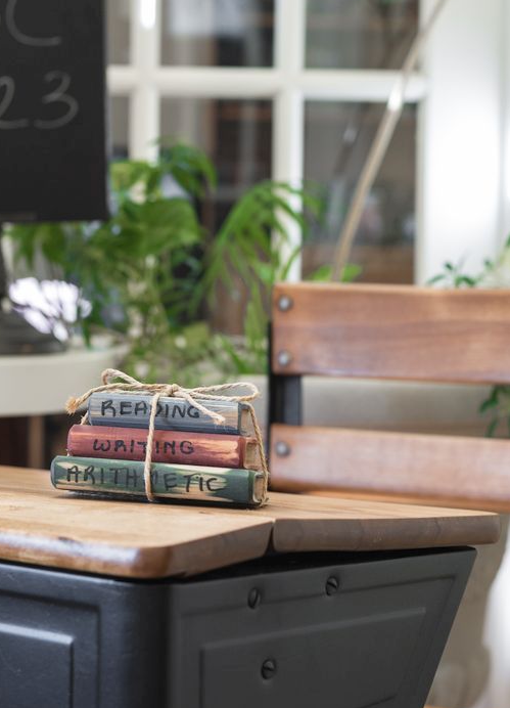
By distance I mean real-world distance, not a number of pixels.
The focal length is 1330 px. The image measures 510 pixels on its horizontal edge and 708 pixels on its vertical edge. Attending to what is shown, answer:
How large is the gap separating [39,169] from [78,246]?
30 centimetres

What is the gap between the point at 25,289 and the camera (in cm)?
239

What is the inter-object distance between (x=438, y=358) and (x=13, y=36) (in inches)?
31.2

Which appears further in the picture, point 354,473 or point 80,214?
point 80,214

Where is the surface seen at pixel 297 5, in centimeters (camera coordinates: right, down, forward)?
(8, -67, 256)

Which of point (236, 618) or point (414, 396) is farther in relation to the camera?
point (414, 396)

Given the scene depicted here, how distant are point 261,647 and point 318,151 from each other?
193 cm

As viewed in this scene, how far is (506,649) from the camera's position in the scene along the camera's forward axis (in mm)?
2318

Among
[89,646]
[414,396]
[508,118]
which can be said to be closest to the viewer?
[89,646]

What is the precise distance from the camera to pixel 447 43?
8.28ft

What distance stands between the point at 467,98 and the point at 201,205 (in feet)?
1.81

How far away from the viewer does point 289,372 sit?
1.57 metres

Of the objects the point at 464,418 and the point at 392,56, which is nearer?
the point at 464,418

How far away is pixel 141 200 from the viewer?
248 centimetres

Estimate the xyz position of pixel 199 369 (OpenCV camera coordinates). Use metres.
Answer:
(-0.09, 0.03, 2.27)

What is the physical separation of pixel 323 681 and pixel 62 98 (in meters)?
1.23

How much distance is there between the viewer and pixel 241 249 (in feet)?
7.84

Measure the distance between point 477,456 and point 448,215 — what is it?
1.15m

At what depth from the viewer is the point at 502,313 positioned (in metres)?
1.48

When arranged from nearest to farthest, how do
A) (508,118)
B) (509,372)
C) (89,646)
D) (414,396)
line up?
(89,646) < (509,372) < (414,396) < (508,118)

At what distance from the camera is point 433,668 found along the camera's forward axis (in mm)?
908

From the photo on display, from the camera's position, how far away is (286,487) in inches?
61.3

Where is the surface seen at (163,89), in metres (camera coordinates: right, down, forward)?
(-0.18, -0.51, 2.57)
